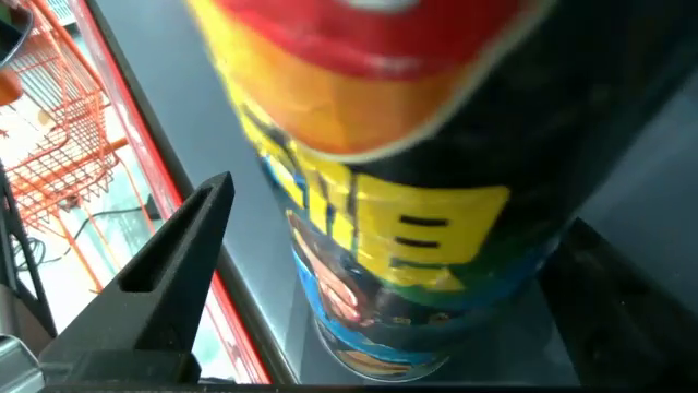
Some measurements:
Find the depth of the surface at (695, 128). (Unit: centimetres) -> Around 21.5 cm.
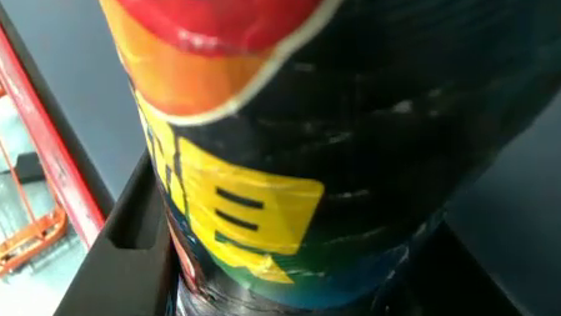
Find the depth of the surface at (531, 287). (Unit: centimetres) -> Around 21.5 cm.
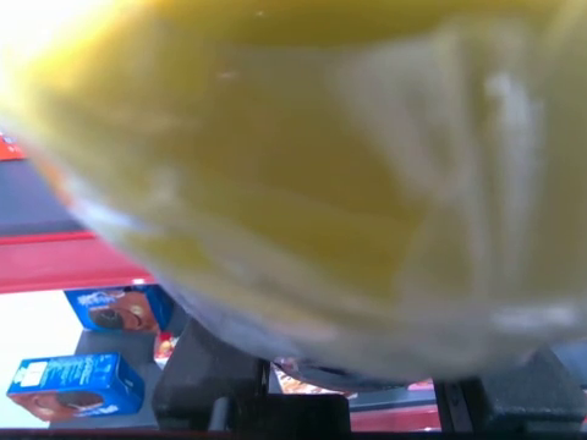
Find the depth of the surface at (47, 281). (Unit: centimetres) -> Around 29.5 cm.
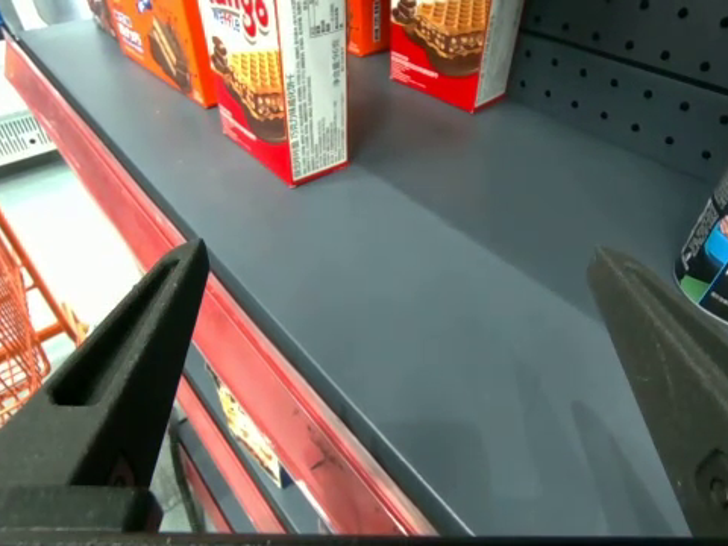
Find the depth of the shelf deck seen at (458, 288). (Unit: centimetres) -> Around 26.6 cm.
